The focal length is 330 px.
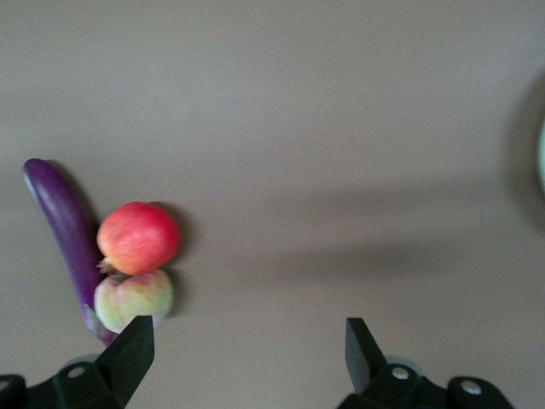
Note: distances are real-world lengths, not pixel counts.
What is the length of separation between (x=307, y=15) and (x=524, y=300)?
396 millimetres

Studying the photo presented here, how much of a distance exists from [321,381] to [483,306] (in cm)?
21.2

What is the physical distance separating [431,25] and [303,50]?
0.132 metres

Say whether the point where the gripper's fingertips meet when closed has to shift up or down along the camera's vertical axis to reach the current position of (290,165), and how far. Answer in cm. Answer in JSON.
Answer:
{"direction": "up", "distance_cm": 10.5}

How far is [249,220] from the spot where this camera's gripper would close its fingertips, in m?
0.226

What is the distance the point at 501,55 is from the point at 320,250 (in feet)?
0.905

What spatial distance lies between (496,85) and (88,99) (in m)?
0.447

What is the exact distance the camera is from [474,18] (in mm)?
329

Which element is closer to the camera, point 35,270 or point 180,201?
point 180,201

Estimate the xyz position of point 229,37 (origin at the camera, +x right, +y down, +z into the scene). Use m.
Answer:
(-0.049, -0.181, 0.352)

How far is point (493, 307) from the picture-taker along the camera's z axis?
37.6cm

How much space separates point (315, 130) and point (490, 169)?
19.3cm

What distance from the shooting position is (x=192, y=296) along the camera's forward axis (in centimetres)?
40.9

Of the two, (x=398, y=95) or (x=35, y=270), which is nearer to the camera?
(x=398, y=95)

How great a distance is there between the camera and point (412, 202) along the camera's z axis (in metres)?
0.366

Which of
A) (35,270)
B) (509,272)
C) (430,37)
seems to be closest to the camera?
(430,37)

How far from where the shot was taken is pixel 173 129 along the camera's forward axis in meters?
0.375

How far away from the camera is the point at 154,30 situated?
35.7 centimetres

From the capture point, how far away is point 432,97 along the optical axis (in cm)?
34.5

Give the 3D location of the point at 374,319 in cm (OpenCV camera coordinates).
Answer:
(11.9, 13.5, 39.1)

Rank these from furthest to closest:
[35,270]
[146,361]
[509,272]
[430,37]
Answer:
[35,270]
[509,272]
[430,37]
[146,361]

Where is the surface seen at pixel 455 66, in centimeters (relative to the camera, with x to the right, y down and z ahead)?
(18.7, -14.4, 33.8)

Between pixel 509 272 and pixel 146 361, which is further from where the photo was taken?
pixel 509 272

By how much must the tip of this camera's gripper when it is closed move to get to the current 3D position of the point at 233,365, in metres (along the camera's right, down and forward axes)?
(-0.042, 0.145, 0.256)

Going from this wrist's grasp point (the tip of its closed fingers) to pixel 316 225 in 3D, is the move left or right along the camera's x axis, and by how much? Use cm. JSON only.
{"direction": "right", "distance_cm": 5.9}

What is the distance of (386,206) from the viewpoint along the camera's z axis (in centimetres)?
36.9

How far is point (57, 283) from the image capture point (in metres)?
0.422
